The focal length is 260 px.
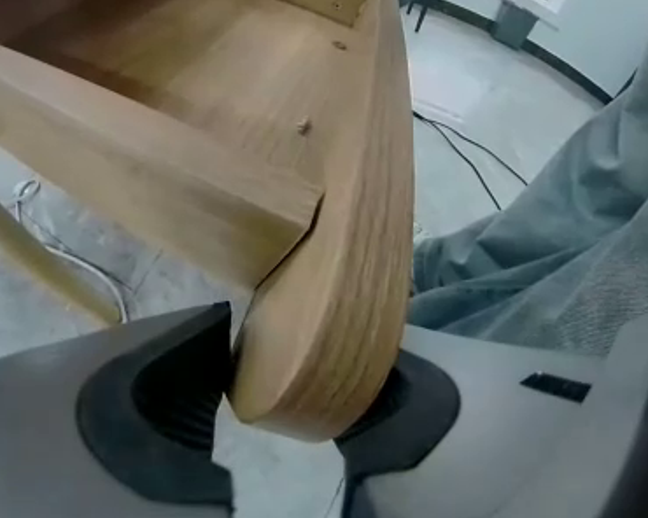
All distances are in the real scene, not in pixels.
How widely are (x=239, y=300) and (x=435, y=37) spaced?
164.9cm

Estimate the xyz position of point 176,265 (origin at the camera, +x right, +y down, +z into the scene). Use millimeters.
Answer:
(-251, 22, 419)

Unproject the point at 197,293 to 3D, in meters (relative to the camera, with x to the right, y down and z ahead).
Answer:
(-0.205, 0.065, 0.417)

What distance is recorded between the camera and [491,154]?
76.8 centimetres

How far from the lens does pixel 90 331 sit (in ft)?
1.129

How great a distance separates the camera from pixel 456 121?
798 millimetres

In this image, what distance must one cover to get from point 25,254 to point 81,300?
0.117 metres

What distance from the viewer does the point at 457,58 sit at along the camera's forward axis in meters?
1.074

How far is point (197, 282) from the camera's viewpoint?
422 mm

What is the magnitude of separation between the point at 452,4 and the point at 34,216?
2623 mm

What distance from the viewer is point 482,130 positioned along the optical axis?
0.820 meters

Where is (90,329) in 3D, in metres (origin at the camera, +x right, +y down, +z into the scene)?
(-0.368, 0.146, 0.345)

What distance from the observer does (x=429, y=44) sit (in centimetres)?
107.5

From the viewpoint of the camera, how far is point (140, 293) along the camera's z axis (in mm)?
388

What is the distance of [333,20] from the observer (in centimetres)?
24.7
